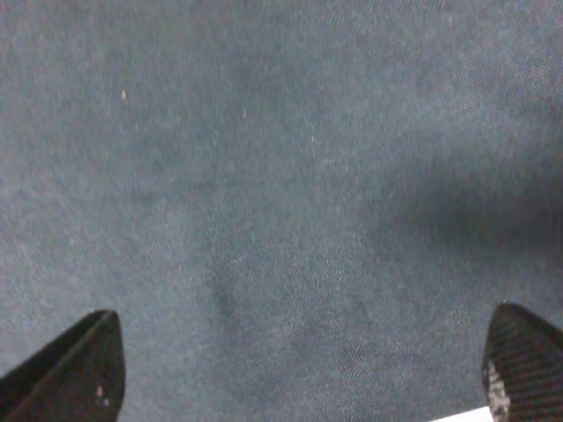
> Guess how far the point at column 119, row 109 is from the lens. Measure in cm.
31.5
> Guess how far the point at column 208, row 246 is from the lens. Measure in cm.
33.4
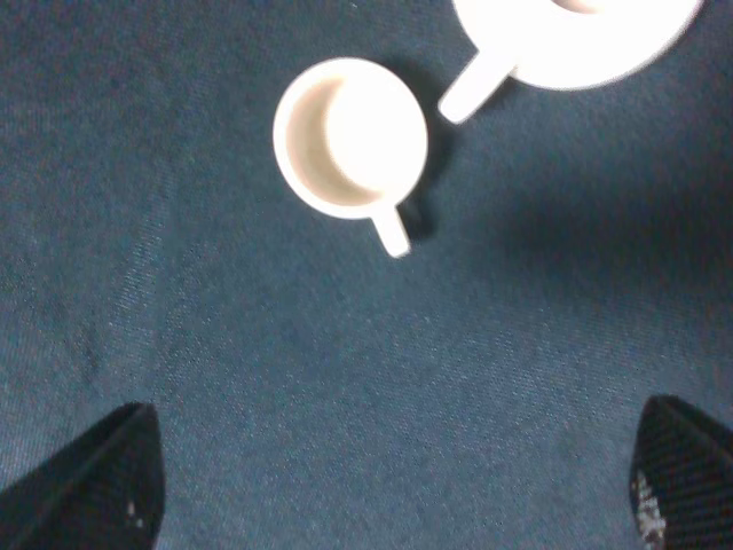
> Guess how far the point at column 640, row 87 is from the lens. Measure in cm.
28.2
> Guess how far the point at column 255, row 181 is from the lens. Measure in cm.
29.3
